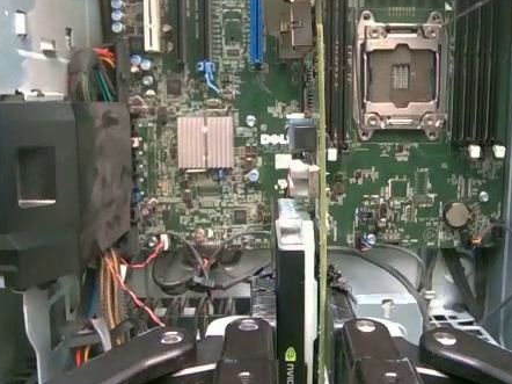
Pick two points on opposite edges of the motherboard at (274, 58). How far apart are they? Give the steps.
True span ≈ 30.3 cm
Edge pixels: (130, 58), (507, 58)
Apparent span = 507 - 130 = 377 px
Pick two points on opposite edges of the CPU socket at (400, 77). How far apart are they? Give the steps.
True span ≈ 8.4 cm
Edge pixels: (400, 23), (400, 129)
Apparent span = 129 - 23 = 106 px
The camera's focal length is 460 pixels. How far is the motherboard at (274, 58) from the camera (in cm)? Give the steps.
Depth = focal length * true span / apparent span = 460 * 30.3 / 377 = 37.0 cm
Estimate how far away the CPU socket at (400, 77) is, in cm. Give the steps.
Depth = focal length * true span / apparent span = 460 * 8.4 / 106 = 36.5 cm
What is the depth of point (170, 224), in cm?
37.9
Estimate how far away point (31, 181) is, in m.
0.24
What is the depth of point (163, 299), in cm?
34.0
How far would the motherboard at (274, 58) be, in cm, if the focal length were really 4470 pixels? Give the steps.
Depth = focal length * true span / apparent span = 4470 * 30.3 / 377 = 359.3 cm
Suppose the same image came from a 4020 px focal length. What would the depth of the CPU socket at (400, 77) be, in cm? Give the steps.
Depth = focal length * true span / apparent span = 4020 * 8.4 / 106 = 318.6 cm
